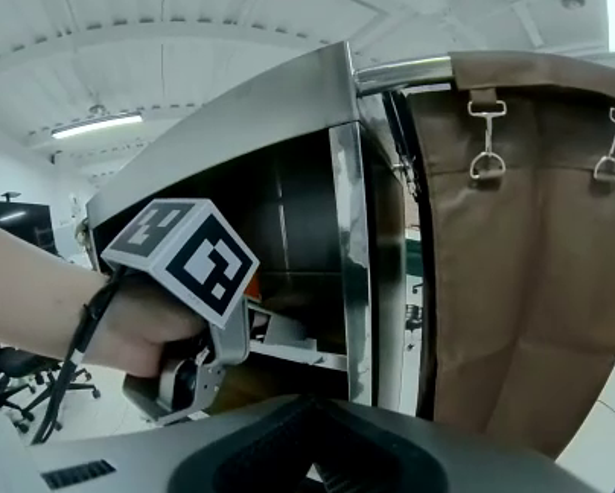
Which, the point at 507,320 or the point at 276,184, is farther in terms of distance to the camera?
the point at 276,184

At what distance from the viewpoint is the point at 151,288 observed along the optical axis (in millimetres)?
141

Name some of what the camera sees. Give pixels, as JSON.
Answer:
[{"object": "matt brown cloth bag", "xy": [541, 247]}]

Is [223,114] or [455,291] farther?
[223,114]

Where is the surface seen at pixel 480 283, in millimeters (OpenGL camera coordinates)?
(154, -28, -172)

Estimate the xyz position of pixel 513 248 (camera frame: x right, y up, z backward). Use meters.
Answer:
(0.175, 0.005, -0.156)

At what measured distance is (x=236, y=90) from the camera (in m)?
0.219

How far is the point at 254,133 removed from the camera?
21.6 centimetres

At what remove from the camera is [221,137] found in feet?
0.771

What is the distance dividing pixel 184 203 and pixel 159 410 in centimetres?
15.5

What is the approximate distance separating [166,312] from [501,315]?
27.8cm

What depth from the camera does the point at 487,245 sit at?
0.166 meters

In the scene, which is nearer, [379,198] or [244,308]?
[244,308]

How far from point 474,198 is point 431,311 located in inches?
4.39

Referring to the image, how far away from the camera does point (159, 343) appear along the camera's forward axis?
14.0 centimetres

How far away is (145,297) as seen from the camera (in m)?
0.136

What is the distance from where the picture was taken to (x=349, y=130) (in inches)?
6.92

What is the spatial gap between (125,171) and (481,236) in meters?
0.517
